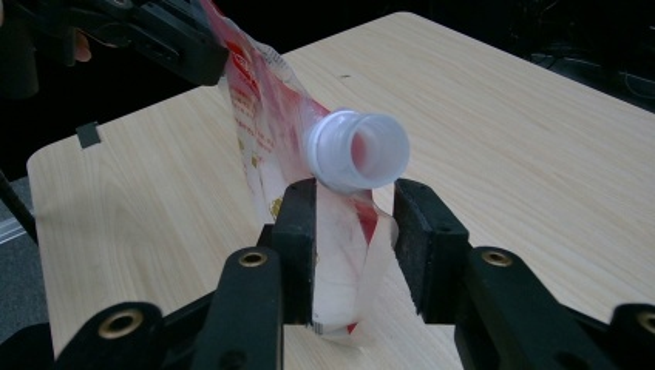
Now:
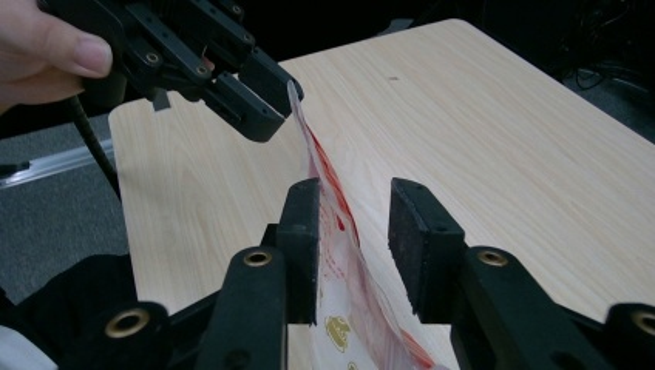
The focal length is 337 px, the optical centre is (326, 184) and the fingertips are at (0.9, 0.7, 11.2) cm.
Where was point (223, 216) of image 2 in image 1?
[164, 253]
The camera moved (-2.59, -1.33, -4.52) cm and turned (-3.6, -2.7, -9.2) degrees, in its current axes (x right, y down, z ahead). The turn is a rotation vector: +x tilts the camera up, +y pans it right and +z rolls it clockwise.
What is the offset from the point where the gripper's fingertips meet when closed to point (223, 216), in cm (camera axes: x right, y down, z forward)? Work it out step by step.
Same point in image 1: (164, 253)
Lens distortion: small
Without the rotation = (164, 253) rotated by (3.6, 2.7, 9.2) degrees = (177, 205)
Shift in x = 177 - 223 = -46 px
Pixels from centre = 177 - 326 = -149 px
Depth = (focal length × move right - pixels from centre × move ahead) / shift = (337 × (-2.59) - (-149) × (-4.52)) / (-46) = (-872.83 - 673.48) / (-46) = -1546.31 / (-46) = 33.6 cm
Right of the camera = (x - centre x) × depth / focal length = (223 - 326) × 33.6 / 337 = -10.3 cm
Down from the camera = (y - centre y) × depth / focal length = (216 - 184) × 33.6 / 337 = 3.2 cm
Offset = (right, down, depth) - fingertips = (-10.3, 3.2, 33.6) - (0.9, 0.7, 11.2) = (-11.2, 2.5, 22.4) cm
Between the fingers? no
